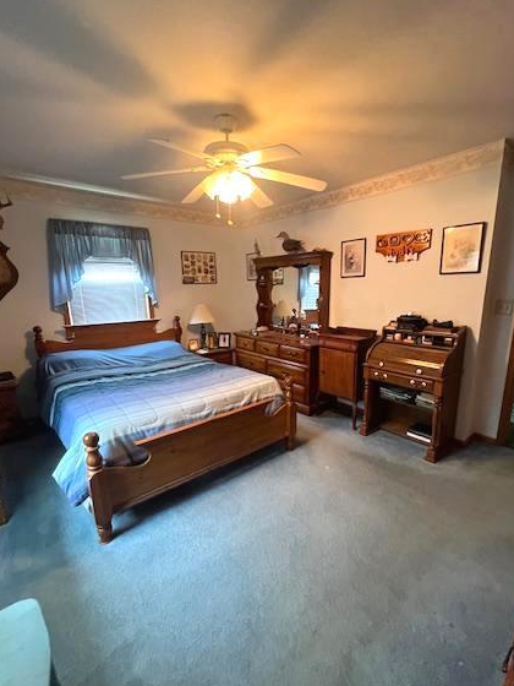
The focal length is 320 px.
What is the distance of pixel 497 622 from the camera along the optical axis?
4.42 feet

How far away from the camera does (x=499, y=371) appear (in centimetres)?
279

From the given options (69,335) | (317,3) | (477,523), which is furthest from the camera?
(69,335)

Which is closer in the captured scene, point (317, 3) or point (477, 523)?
point (317, 3)

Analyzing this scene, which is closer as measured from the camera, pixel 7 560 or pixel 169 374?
pixel 7 560

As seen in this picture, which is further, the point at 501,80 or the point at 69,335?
the point at 69,335

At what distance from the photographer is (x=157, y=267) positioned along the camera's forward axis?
4.27 metres

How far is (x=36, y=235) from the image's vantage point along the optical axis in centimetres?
348

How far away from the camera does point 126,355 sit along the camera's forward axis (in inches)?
145

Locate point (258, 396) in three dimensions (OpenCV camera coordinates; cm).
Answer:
(2, 46, 275)

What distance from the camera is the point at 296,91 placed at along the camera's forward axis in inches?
72.1

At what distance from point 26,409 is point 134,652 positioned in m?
3.00

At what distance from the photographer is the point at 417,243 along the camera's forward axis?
300 centimetres

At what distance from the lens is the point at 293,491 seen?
2.32 meters

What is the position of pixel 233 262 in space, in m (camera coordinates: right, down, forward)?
(-0.35, -1.20, 5.01)

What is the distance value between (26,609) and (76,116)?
2.58 metres

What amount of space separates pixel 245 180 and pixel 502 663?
8.87 feet

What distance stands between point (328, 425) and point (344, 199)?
96.3 inches

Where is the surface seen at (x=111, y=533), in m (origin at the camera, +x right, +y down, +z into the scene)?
(-0.88, 1.16, 1.96)

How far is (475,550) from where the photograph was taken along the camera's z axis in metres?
1.73

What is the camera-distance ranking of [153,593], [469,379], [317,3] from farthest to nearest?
[469,379]
[153,593]
[317,3]

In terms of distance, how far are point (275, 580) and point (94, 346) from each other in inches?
126

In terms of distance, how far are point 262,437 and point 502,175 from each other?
281cm
